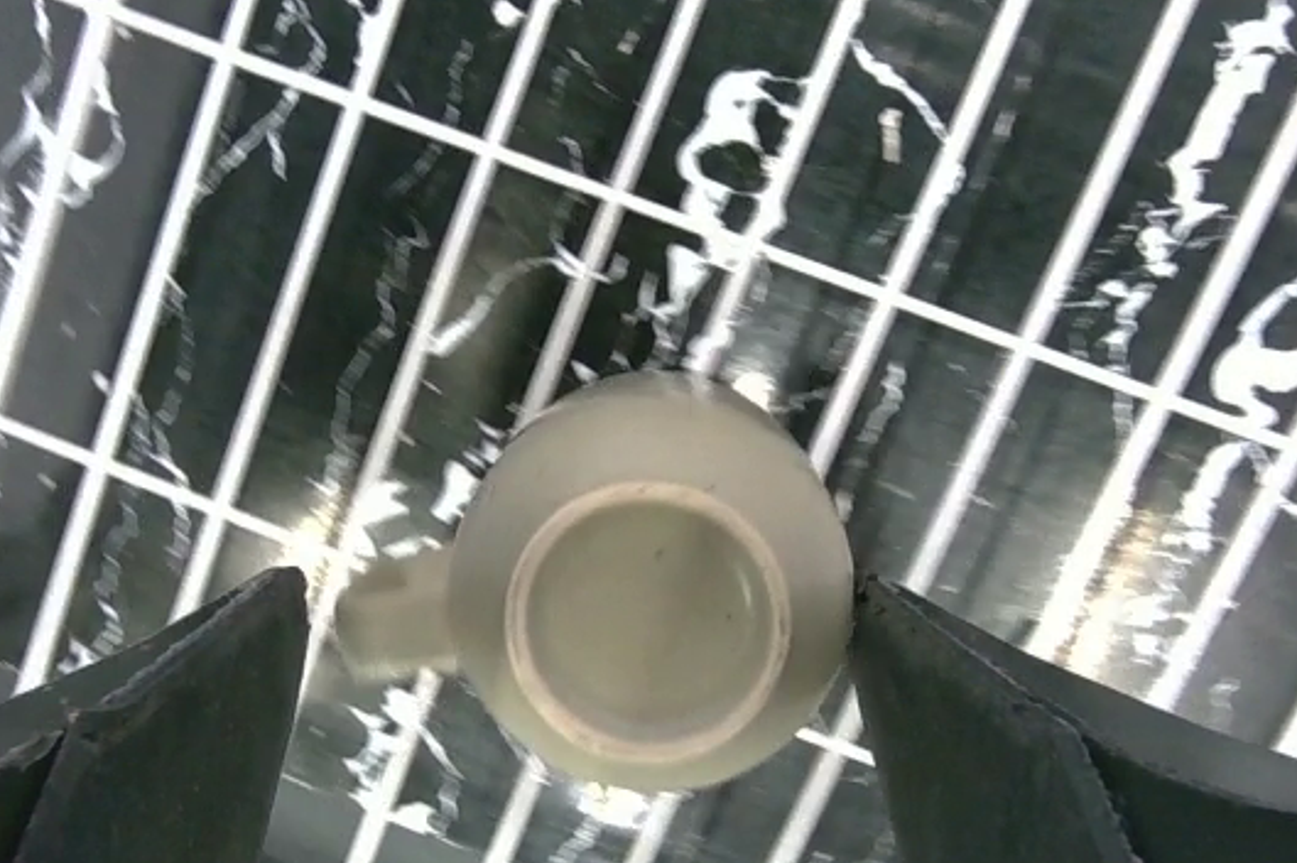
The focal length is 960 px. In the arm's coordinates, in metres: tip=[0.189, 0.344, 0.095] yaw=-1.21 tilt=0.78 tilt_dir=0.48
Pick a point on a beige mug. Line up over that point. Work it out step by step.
Beige mug: pixel (653, 592)
Spot straight below the gripper: (572, 603)
Error right in the picture ≈ 0.013 m
Error up in the picture ≈ 0.006 m
Picture right, in the arm's axes = (cos(yaw), sin(yaw)) = (cos(-1.21), sin(-1.21)) = (0.353, -0.936)
Picture up, in the arm's axes = (-sin(yaw), cos(yaw)) = (0.936, 0.353)
Move = error right × picture right + error up × picture up = 0.013 × (0.353, -0.936) + 0.006 × (0.936, 0.353) = (0.010, -0.010) m
Target = tip + move = (0.189, 0.344) + (0.010, -0.010) = (0.199, 0.334) m
Length of the move = √(0.010² + (-0.010)²) = 0.014 m
Lined up before moving (within 0.02 m)? 0.014 < 0.02, so yes
